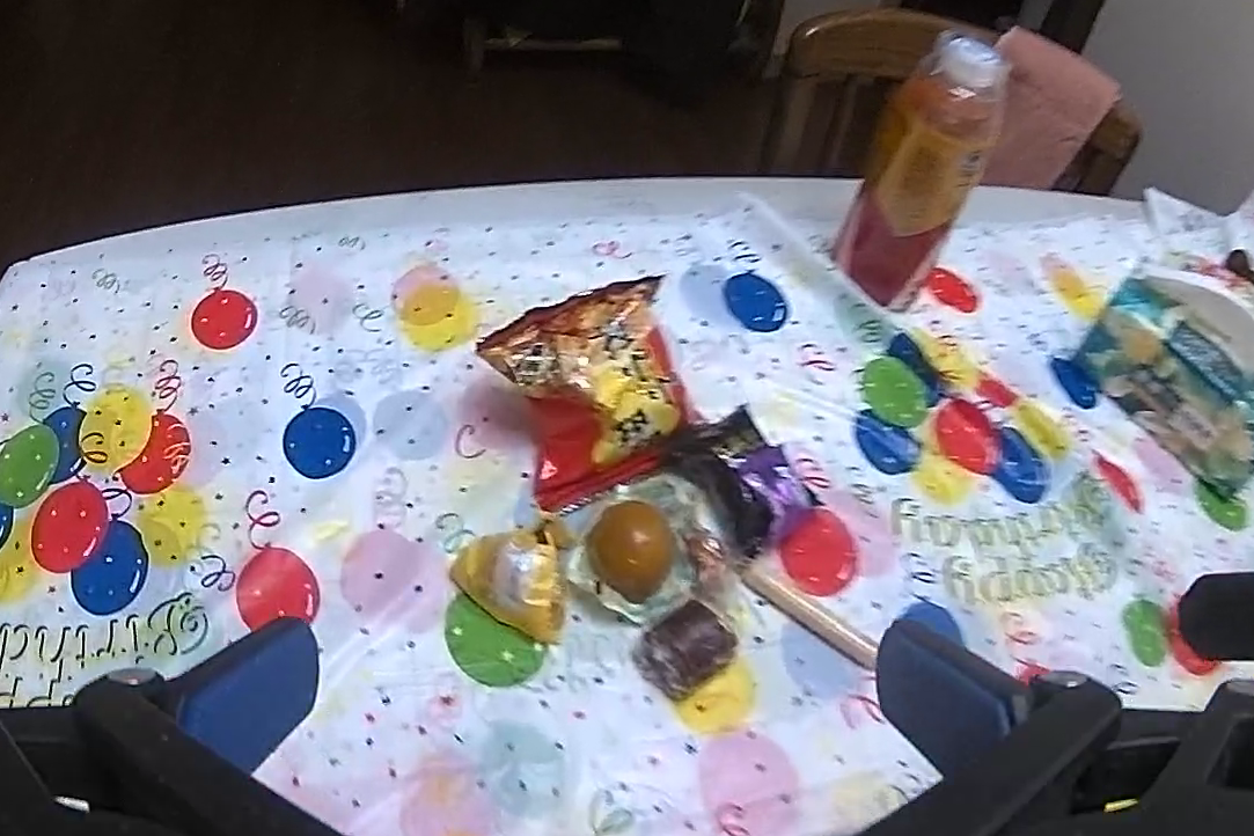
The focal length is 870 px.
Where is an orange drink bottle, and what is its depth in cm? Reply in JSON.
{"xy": [923, 158], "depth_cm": 46.2}
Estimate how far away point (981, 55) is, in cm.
42.4
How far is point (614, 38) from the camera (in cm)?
191.2
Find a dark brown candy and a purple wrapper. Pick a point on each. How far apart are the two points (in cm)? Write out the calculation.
Dark brown candy: at (684, 642), depth: about 36.2 cm
Purple wrapper: at (761, 478), depth: about 41.1 cm
Offset in the image plane: about 7.9 cm
Depth offset = 41.1 - 36.2 = 4.9 cm
Straight-line distance = sqrt(offset in the image plane^2 + depth offset^2) = sqrt(7.9^2 + 4.9^2) = 9.3 cm
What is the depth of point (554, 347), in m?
0.409
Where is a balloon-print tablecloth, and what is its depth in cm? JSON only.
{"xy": [411, 749], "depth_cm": 33.8}
